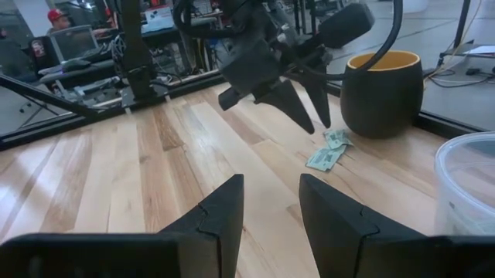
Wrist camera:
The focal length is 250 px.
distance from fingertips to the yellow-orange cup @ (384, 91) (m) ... 0.268
